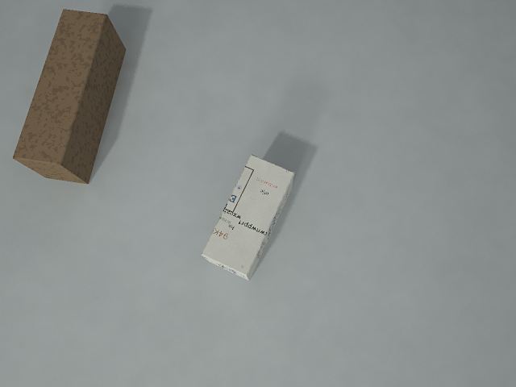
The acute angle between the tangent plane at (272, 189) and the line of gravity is 90°.
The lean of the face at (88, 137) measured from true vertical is 0°.
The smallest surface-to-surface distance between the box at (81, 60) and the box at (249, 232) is 114 mm.
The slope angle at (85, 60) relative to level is 0°.
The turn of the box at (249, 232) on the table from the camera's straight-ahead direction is 29°.
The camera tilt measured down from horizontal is 74°.
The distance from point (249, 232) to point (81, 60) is 178 mm.
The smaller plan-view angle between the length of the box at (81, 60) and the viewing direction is 13°.
